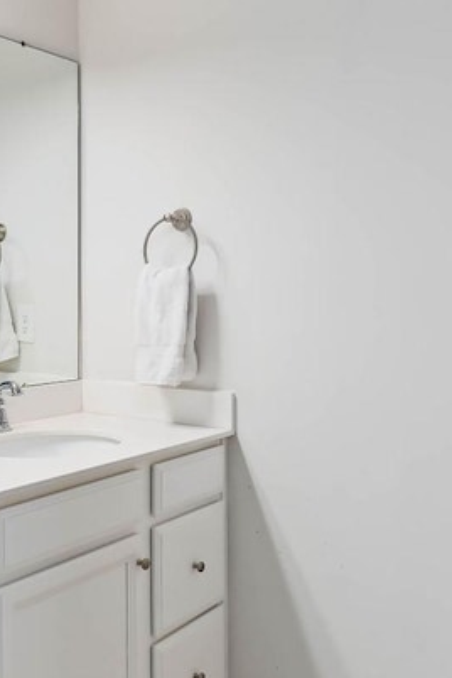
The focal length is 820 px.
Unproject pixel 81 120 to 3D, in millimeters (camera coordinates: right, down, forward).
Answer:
(-448, -675, 2463)

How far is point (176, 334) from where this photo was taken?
2.17 m

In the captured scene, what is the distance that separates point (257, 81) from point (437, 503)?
1.13 meters

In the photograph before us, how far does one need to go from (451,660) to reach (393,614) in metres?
0.15

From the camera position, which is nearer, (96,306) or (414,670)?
(414,670)

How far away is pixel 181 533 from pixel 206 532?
125 mm

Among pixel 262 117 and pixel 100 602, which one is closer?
pixel 100 602

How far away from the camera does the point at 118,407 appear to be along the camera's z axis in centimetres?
242

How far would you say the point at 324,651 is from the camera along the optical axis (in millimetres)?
2130

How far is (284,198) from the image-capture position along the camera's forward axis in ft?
6.96

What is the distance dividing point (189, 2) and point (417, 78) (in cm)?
71

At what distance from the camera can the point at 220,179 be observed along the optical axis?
221cm

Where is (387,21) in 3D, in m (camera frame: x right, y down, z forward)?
(0.37, -0.74, 1.97)

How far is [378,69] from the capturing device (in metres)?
1.98

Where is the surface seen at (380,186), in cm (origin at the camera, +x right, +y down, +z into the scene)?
(35, -36, 199)

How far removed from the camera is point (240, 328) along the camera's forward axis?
2206mm

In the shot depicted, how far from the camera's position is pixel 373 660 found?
2067 mm

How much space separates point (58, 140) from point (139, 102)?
10.8 inches

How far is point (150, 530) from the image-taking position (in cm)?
194

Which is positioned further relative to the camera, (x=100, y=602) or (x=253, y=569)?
(x=253, y=569)

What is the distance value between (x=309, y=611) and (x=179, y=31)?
159 cm
